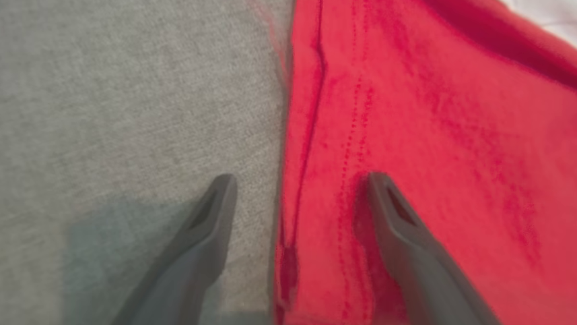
Is the spot at [526, 181] out past 0.07 m from the camera?
=> Yep.
Based on this photo, what's the distance between the spot at [15, 11] and the spot at [217, 75]?
=> 0.058 m.
Quick one: depth of the spot at [15, 11]?
=> 0.094 m.
How far from the camera would you say the spot at [217, 75] is?
=> 0.107 m.
